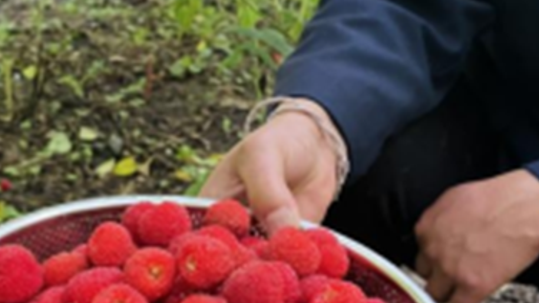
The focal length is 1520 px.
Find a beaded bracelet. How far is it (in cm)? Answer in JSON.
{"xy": [320, 125], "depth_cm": 89.9}
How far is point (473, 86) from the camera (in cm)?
105.1
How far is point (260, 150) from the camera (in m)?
0.843
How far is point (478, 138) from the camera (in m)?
1.049
